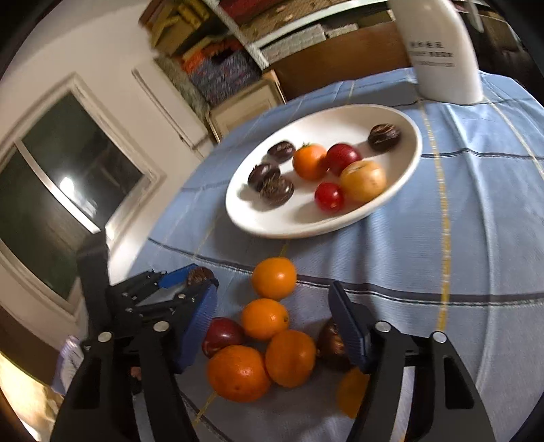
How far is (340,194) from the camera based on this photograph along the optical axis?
0.584 feet

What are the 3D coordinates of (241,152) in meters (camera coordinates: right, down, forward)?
(-0.077, -0.194, 0.483)

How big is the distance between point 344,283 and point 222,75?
5.164 ft

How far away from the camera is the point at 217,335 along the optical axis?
0.147m

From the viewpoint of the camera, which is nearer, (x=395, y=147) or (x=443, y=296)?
(x=443, y=296)

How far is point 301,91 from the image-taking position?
1.005m

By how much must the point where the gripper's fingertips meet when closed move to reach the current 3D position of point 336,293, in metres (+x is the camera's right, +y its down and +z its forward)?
(0.031, -0.005, -0.028)

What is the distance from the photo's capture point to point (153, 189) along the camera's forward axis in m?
1.215

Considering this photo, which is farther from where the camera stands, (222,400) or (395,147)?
(395,147)

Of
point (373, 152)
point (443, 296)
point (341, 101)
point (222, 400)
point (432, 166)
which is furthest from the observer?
point (341, 101)

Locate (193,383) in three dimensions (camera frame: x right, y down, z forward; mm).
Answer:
(-81, 153, 159)

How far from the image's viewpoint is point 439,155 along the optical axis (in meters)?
0.170

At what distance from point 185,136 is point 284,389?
1591 millimetres

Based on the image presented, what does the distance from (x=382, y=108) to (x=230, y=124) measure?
52.08 inches

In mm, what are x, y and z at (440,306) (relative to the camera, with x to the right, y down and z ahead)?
(113, 51, 101)

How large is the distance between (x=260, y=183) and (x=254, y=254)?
0.087 m

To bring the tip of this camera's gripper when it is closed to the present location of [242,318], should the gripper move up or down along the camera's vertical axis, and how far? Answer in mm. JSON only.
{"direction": "down", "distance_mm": 31}

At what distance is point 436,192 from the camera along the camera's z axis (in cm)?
15.1

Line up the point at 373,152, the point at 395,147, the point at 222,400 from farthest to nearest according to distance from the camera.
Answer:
the point at 373,152 → the point at 395,147 → the point at 222,400

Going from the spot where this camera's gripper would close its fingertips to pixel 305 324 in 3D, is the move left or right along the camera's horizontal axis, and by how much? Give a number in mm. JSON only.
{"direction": "right", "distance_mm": 24}

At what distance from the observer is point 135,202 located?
3.946 ft

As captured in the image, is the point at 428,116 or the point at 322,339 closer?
the point at 322,339

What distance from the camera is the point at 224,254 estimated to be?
0.872ft

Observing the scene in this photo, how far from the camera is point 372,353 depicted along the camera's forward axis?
0.064 m

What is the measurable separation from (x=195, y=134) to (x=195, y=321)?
1.605 metres

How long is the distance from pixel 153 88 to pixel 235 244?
1.512 metres

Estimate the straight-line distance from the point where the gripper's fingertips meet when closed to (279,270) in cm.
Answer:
3.5
